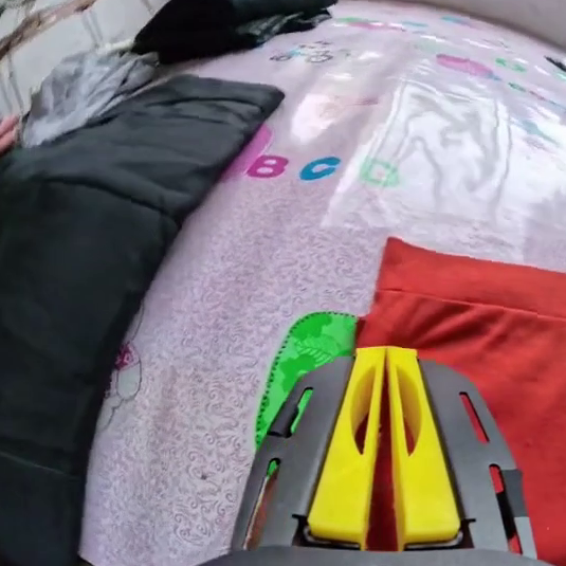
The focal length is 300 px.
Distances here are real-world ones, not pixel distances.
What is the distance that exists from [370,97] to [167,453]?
576 millimetres

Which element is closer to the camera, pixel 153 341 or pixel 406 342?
pixel 406 342

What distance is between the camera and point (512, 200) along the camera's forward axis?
30.4cm

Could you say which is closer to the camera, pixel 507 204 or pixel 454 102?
pixel 507 204

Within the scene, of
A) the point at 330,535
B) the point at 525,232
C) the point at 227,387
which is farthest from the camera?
the point at 525,232

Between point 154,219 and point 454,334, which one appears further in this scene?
point 154,219

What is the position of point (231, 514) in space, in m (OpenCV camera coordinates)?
(-0.045, 0.148, 0.160)

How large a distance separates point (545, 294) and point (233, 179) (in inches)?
15.10

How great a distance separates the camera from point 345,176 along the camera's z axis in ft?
1.122

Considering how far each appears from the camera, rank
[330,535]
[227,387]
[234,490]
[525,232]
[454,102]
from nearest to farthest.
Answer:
1. [330,535]
2. [234,490]
3. [227,387]
4. [525,232]
5. [454,102]

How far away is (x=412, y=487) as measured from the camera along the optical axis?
2.16 inches

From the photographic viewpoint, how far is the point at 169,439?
0.209 meters

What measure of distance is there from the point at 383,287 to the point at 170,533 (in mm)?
255

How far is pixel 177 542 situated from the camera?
0.155 m

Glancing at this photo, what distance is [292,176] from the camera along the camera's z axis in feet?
1.194

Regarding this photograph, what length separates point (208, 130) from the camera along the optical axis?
1.227 feet

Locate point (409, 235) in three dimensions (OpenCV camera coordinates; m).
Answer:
(0.123, -0.052, 0.281)

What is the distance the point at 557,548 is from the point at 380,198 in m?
0.362

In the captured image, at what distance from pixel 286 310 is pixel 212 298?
0.258 ft

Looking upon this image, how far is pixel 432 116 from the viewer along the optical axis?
421mm

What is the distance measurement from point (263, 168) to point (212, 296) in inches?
7.63

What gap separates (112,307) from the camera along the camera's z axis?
25.0cm

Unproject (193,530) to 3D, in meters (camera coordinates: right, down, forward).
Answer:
(-0.076, 0.161, 0.158)
